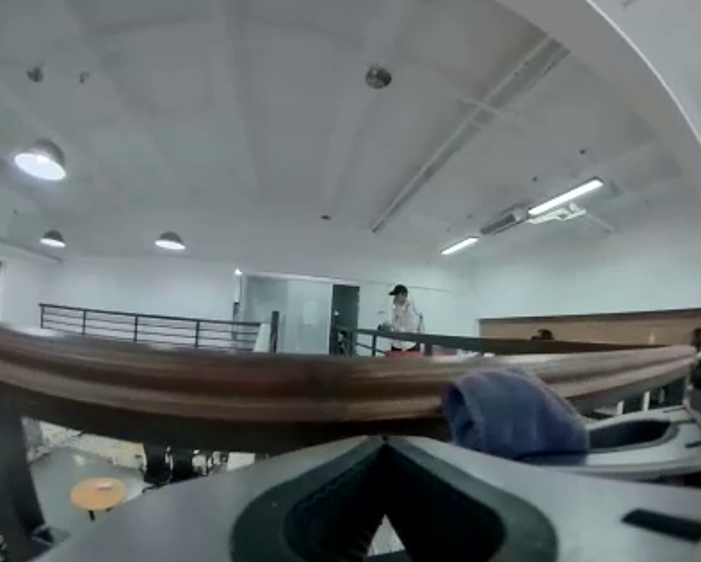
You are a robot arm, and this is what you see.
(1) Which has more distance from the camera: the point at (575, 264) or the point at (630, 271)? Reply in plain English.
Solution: Ranking the point at (630, 271) and the point at (575, 264) by depth, the farther comes out as the point at (575, 264).
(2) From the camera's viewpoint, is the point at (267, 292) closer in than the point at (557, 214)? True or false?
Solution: false
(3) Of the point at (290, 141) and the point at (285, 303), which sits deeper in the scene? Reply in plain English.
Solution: Comparing the point at (290, 141) with the point at (285, 303), the object at greater depth is the point at (285, 303).
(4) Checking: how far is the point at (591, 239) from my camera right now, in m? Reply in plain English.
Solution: The distance from the camera to the point at (591, 239) is 3.69 metres.
